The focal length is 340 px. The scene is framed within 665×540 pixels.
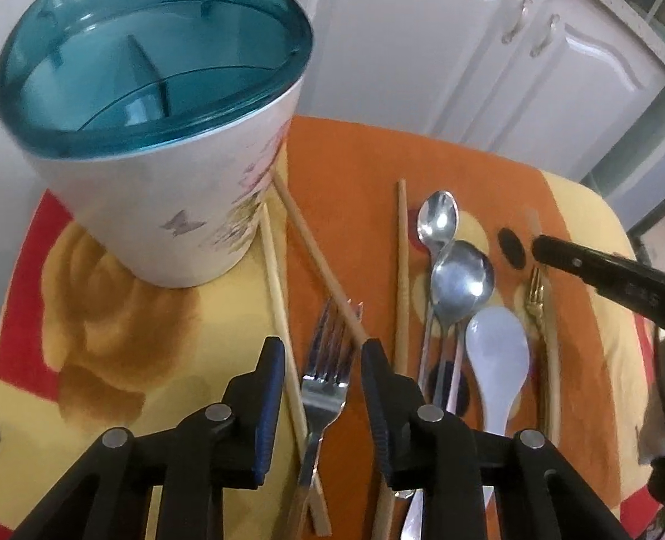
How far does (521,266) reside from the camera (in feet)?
0.77

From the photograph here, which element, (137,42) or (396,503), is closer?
(137,42)

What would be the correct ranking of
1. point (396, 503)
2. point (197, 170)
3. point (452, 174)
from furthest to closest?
point (452, 174), point (396, 503), point (197, 170)

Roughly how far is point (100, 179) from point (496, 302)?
22.6 cm

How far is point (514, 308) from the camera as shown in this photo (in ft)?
0.70

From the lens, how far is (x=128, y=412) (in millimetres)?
134

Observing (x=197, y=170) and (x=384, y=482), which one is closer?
(x=197, y=170)

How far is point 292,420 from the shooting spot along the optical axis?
15.3 centimetres

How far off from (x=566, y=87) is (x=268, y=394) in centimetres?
80.0

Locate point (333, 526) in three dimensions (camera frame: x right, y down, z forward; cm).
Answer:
(0.1, 12.3, 13.1)

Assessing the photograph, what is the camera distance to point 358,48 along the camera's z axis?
1.673 ft

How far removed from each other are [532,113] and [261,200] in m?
0.73

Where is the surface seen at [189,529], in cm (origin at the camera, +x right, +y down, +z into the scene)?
(-2.5, 4.6, 4.4)

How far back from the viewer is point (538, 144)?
2.261 feet

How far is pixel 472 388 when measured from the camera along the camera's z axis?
0.18 meters

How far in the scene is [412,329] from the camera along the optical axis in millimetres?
190

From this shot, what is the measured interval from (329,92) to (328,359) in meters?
0.58

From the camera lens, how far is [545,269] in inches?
9.25

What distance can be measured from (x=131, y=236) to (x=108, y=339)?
0.07 metres

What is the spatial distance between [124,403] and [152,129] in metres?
0.13

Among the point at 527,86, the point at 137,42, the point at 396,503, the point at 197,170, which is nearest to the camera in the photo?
the point at 197,170

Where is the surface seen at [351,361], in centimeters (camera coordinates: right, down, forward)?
(1.0, 4.7, 17.2)
